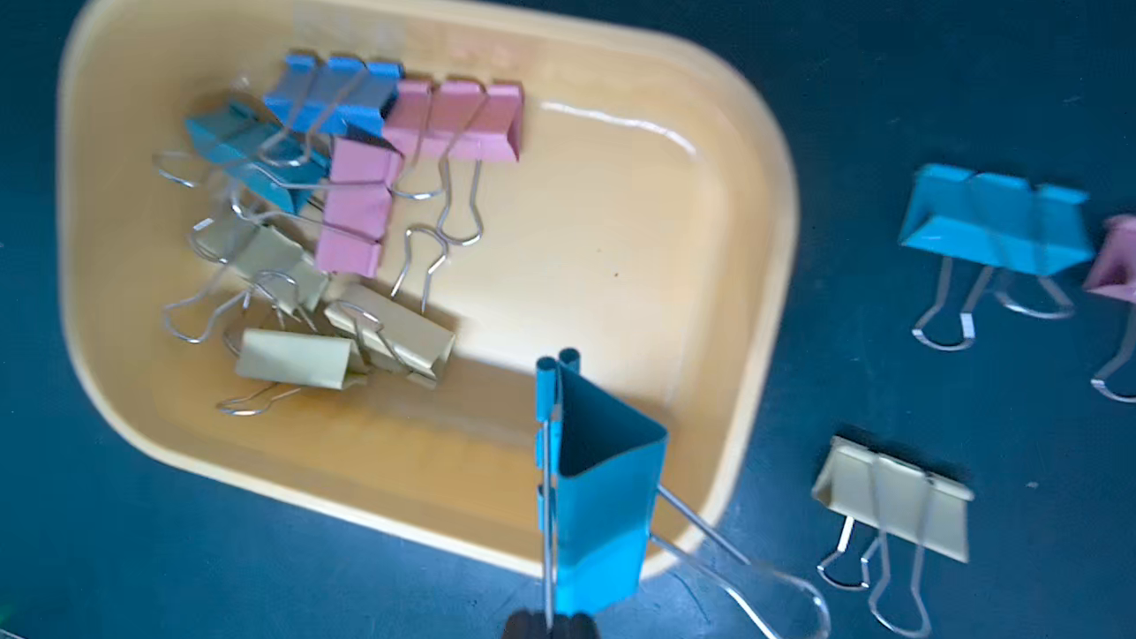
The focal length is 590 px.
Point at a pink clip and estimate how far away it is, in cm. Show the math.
Location: (469, 113)
Edge pixels: (389, 114), (519, 124)
Size in pixels = √((519 - 389)² + (124 - 114)²) = 130 px
True size ≈ 5.3 cm
Distance = focal length · true size / size in pixels = 590 · 5.3 / 130 = 24.1 cm
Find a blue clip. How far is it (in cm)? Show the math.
Location: (345, 84)
Edge pixels: (273, 88), (389, 101)
Size in pixels = √((389 - 273)² + (101 - 88)²) = 117 px
True size ≈ 4.9 cm
Distance = focal length · true size / size in pixels = 590 · 4.9 / 117 = 24.7 cm
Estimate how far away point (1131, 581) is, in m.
0.231
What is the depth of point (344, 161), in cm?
24.4
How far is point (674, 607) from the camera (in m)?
0.270
